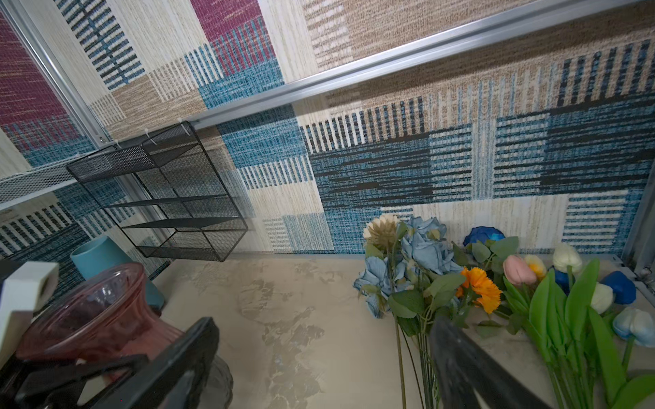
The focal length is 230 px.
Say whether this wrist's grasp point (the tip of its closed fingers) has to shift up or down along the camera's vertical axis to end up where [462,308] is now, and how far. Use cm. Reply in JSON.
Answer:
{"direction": "down", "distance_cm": 9.1}

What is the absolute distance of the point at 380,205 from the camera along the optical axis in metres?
0.53

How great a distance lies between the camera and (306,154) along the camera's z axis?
529mm

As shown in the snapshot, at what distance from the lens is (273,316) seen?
0.49 meters

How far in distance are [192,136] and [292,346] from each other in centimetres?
48.2

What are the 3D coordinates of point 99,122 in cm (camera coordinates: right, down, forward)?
(-66.0, -22.0, 67.6)

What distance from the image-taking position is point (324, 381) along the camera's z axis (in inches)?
14.07

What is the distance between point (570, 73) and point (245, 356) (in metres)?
0.67

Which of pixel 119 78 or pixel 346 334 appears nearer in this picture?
pixel 346 334

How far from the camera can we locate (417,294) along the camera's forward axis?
34.0 centimetres

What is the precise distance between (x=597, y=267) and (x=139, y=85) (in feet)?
3.07

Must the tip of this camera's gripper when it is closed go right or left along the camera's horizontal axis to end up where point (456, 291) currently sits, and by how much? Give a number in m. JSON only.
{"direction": "right", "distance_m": 0.193}

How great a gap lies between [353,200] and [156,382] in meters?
0.50

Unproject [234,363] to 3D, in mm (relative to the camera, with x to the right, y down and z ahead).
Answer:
(-164, 277, 424)

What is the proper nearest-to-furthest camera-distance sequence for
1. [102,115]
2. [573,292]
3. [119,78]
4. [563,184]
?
1. [573,292]
2. [563,184]
3. [119,78]
4. [102,115]

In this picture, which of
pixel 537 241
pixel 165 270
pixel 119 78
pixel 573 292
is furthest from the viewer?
pixel 165 270

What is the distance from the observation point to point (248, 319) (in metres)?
0.50

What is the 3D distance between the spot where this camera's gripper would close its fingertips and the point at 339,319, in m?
0.38

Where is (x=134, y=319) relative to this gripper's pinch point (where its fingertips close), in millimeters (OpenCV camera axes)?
(-209, 70, 158)

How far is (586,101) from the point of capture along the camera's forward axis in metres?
0.34

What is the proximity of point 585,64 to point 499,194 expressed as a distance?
0.20m

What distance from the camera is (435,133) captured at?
42.3 centimetres

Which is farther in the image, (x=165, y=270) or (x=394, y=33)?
(x=165, y=270)

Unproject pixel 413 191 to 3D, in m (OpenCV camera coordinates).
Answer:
(0.191, -0.022, 0.488)

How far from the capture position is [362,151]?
1.589ft

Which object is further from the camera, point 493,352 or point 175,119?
point 175,119

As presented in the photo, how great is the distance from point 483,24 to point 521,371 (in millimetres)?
423
